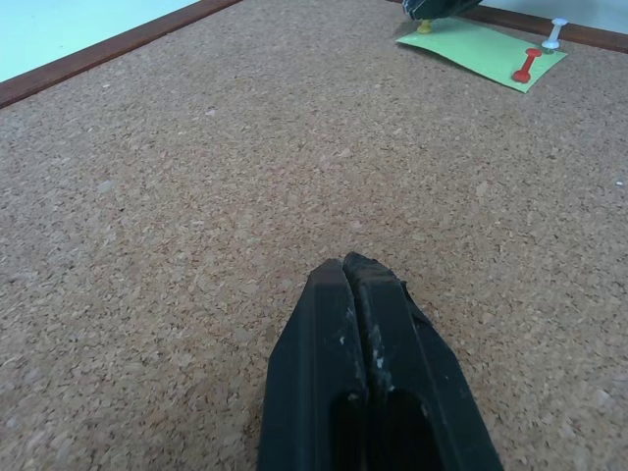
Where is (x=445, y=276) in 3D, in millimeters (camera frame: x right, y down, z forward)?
(37, 11, 109)

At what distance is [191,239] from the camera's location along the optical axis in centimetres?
11.9

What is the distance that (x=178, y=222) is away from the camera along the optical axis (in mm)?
123

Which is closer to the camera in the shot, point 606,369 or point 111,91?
point 606,369

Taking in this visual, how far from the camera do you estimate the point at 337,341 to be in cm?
6.7

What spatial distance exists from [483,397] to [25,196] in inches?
6.08

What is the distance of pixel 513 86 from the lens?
172 millimetres

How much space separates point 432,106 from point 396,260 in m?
0.084

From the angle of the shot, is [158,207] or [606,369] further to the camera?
[158,207]

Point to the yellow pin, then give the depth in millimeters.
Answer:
(426, 27), 205 millimeters

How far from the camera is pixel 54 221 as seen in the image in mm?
124

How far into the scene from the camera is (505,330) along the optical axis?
98mm

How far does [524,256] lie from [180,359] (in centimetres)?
10.0

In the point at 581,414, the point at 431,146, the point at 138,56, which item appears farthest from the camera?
the point at 138,56

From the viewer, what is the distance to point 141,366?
0.094 meters

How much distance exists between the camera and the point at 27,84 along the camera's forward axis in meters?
0.177

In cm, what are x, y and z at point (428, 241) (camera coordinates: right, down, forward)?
(3.4, 0.1, 11.7)

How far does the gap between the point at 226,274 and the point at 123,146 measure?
0.252 ft
